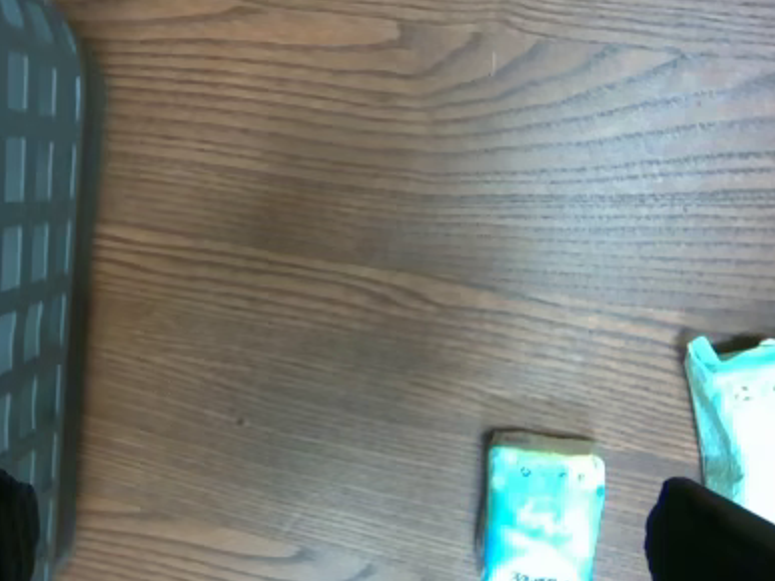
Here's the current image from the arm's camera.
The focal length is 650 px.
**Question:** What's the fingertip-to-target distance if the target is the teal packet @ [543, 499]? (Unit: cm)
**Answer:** Around 24.3 centimeters

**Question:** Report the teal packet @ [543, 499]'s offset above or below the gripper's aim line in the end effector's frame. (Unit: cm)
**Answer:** Down 15.6 centimeters

